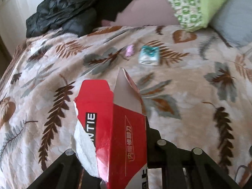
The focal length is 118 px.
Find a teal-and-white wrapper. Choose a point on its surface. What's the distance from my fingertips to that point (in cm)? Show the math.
Where the fingertips would meet: at (133, 120), depth ~ 13.1 cm
Teal-and-white wrapper: at (149, 56), depth ~ 31.2 cm
Ahead = object depth - fingertip depth = 31.2 - 13.1 = 18.1 cm
Right of the fingertips ~ 4.4 cm
Down from the fingertips ~ -12.6 cm
Straight-line distance = sqrt(ahead**2 + right**2 + down**2) = sqrt(18.1**2 + 4.4**2 + (-12.6)**2) = 22.5 cm
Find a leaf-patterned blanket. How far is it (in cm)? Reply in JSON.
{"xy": [191, 96], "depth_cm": 24.5}
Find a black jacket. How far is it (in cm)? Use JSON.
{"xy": [63, 12], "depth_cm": 37.3}
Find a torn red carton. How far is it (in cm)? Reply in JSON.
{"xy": [103, 107], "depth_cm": 7.3}
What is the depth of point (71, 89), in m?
0.26
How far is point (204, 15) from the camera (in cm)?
35.3
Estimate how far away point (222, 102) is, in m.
0.23
